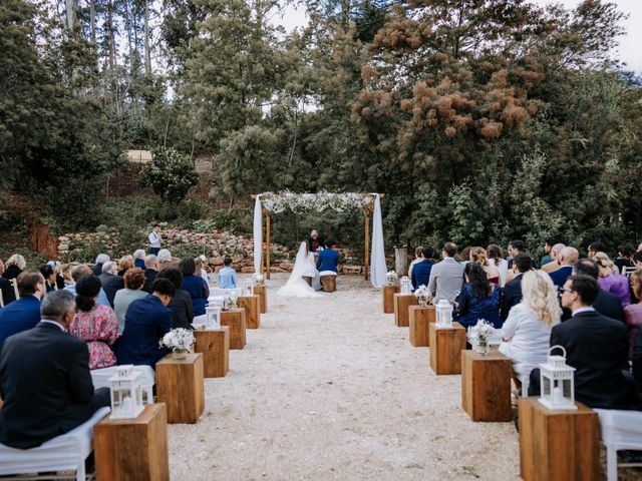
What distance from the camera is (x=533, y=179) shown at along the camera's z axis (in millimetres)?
13977

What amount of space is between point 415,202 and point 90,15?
87.1 ft

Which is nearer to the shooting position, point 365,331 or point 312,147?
point 365,331

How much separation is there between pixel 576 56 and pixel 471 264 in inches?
719

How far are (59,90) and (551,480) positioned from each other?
17.7 metres

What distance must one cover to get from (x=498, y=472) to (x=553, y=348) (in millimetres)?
1006

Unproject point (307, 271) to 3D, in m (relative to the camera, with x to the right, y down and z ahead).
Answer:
(-0.35, 0.79, 13.50)

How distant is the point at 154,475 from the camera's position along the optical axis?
3326 mm

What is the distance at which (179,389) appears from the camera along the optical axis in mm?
4691

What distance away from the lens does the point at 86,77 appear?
1828 centimetres

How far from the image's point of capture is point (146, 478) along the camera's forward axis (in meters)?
3.27

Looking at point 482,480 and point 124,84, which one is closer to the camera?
point 482,480

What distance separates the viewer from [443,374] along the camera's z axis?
20.1 feet

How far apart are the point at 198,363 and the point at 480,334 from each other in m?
2.58

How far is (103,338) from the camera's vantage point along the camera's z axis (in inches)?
174

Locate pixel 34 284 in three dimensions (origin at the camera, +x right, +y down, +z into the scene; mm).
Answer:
(-2322, 354, 4262)

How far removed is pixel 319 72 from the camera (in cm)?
1952

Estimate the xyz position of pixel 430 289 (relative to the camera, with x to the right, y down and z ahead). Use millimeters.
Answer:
(1564, 693, 7484)

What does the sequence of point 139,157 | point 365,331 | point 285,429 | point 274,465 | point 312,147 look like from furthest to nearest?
point 139,157
point 312,147
point 365,331
point 285,429
point 274,465

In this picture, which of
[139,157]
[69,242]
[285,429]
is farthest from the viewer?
[139,157]

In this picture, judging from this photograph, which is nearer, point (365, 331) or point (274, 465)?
point (274, 465)

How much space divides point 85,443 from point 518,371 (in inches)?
135

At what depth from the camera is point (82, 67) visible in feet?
61.3
